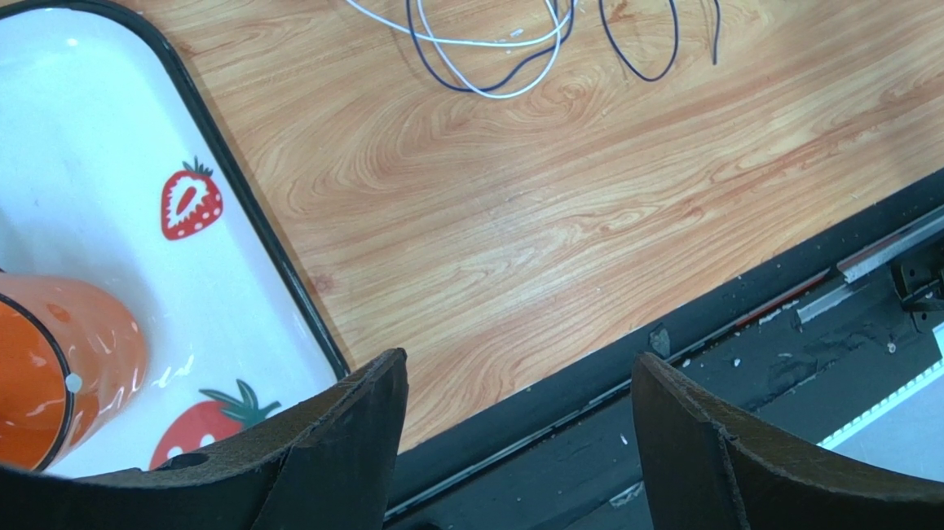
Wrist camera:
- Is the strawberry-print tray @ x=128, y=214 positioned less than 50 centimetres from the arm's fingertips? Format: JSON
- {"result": true}
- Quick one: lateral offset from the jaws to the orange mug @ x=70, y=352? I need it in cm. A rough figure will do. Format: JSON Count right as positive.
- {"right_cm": -17}
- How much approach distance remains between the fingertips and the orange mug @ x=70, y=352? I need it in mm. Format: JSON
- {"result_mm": 31}
